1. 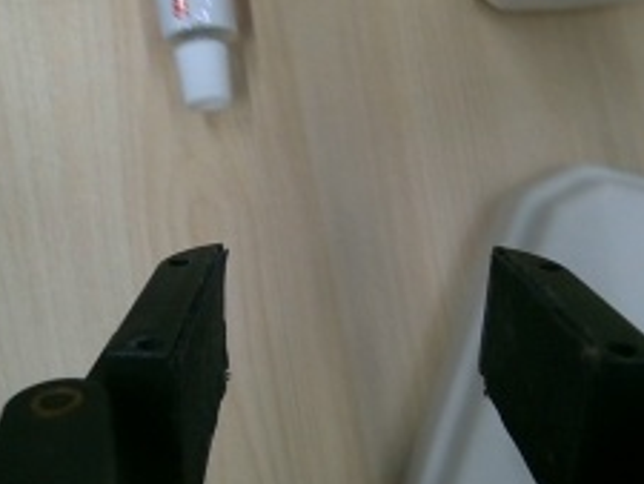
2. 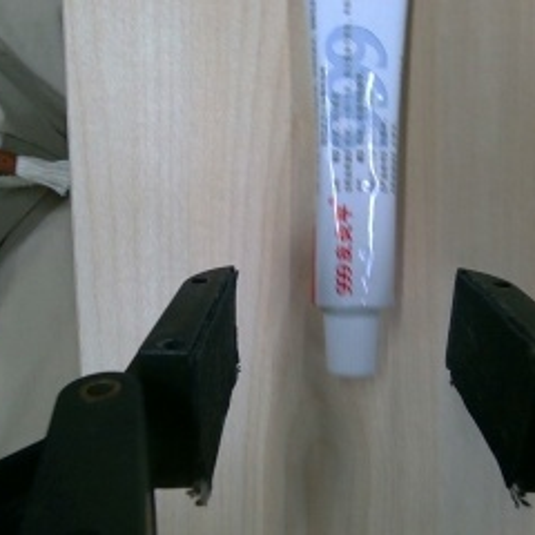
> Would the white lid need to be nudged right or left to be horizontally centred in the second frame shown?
left
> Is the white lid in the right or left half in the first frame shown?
left
